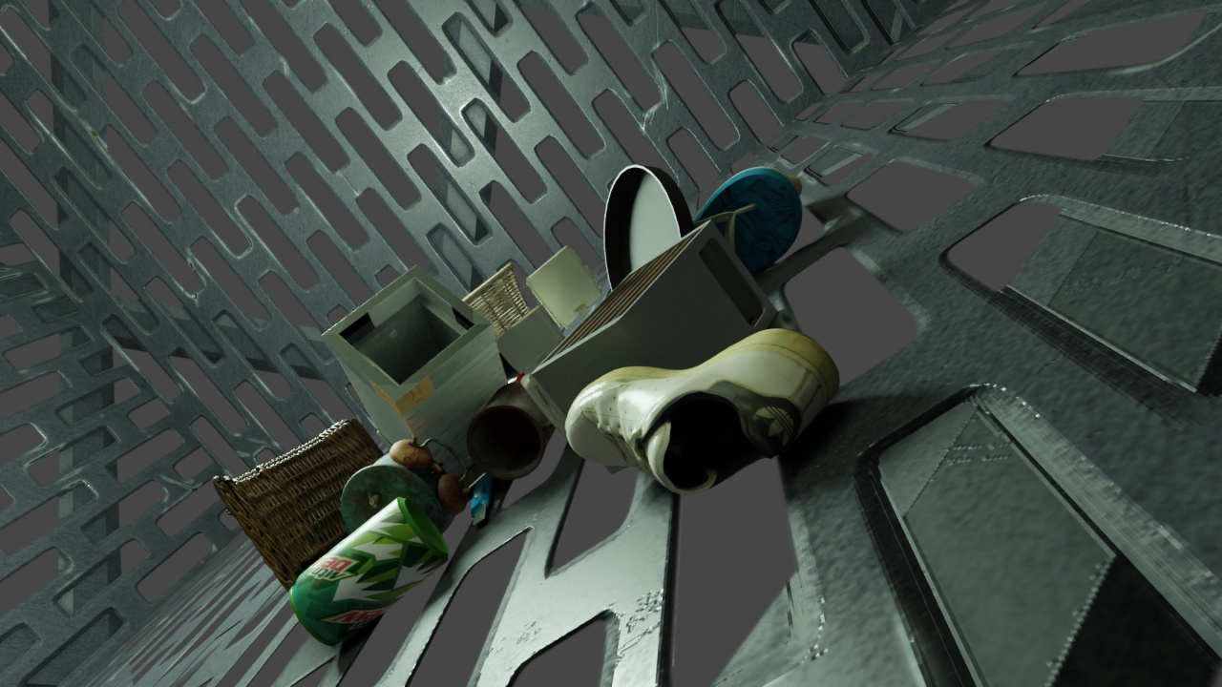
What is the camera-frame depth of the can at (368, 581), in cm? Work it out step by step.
Edges: (302, 625), (432, 522)
Physical size across the line of sight ≈ 16.8 cm
Size in pixels = √((432 - 302)² + (625 - 522)²) = 166 px
Focal length ≈ 880 px
Depth = focal length × physical size / size in pixels = 880 × 16.8 / 166 = 89.1 cm
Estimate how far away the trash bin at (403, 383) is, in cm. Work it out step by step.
Edges: (351, 311), (468, 471)
Physical size across the line of sight ≈ 25.0 cm
Size in pixels = √((468 - 351)² + (471 - 311)²) = 198 px
Depth = focal length × physical size / size in pixels = 880 × 25.0 / 198 = 111.1 cm
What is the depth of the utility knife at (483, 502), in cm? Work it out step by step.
Edges: (484, 473), (477, 525)
Physical size across the line of sight ≈ 6.1 cm
Size in pixels = √((484 - 477)² + (525 - 473)²) = 52 px
Depth = focal length × physical size / size in pixels = 880 × 6.1 / 52 = 103.2 cm
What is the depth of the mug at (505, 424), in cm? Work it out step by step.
Edges: (485, 406), (533, 471)
Physical size across the line of sight ≈ 9.5 cm
Size in pixels = √((533 - 485)² + (471 - 406)²) = 81 px
Depth = focal length × physical size / size in pixels = 880 × 9.5 / 81 = 103.2 cm
